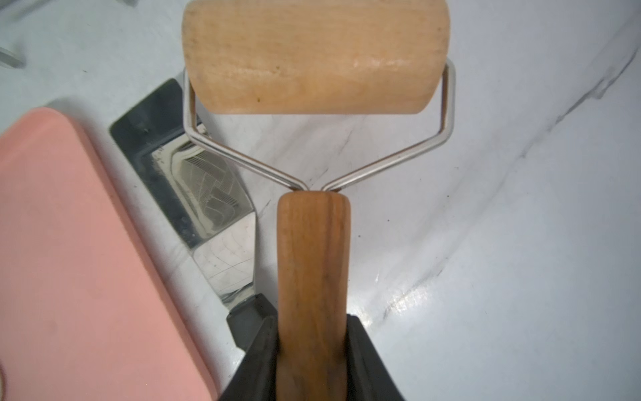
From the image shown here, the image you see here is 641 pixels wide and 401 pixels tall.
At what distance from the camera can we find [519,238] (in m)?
0.14

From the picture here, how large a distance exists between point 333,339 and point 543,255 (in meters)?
0.16

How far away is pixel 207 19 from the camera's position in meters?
0.07

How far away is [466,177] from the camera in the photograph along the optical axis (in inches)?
5.68

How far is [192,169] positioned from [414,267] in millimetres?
165

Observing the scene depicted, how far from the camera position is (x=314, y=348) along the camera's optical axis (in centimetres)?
6.6

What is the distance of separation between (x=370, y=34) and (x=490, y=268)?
0.15 meters

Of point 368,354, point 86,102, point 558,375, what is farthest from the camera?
point 86,102

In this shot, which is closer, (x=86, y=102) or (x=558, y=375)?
(x=558, y=375)

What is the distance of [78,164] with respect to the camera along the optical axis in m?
0.18

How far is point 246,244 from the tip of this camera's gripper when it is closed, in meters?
0.08

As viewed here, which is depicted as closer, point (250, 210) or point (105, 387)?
point (250, 210)

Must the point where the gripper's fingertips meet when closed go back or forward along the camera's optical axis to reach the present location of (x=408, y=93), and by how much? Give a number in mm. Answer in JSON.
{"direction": "back", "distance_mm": 20}

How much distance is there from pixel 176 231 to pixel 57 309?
4.97 inches

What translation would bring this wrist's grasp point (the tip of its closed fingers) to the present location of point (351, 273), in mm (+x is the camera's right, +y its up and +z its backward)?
(25, 5, -59)

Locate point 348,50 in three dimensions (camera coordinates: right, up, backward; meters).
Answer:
(0.011, 0.043, -0.069)

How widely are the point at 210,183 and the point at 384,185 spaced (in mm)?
121

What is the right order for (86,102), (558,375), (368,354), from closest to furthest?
(368,354) → (558,375) → (86,102)

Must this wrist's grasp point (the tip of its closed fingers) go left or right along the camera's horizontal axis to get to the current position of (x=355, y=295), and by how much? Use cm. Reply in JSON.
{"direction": "right", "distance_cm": 2.8}

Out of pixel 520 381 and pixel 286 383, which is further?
pixel 520 381

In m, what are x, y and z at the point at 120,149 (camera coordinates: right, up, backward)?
(-0.139, 0.035, -0.161)

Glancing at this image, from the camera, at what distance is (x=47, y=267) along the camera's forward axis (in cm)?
18.4

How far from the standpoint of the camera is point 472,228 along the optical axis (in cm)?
14.4

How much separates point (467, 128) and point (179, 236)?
21.1cm

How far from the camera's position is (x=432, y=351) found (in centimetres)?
14.9

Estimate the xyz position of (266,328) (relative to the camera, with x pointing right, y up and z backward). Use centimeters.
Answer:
(-1.8, -4.5, -8.5)

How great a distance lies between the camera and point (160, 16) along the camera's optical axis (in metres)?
0.17
